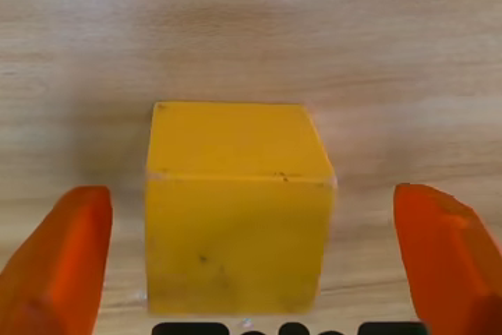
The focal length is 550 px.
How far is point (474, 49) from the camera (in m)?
0.144
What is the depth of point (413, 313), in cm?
19.2
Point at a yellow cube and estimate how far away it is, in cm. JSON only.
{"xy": [241, 183], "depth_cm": 11.4}
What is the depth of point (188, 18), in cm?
13.4
